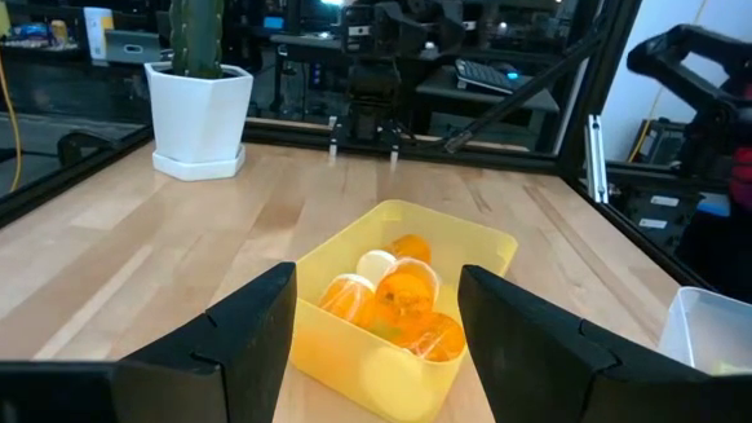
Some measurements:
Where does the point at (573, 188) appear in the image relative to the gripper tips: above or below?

above

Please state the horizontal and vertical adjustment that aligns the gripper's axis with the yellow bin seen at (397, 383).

0.022 m to the right; 0.122 m down

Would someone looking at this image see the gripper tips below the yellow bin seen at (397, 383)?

no

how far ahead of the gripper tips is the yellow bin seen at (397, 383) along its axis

0.100 m

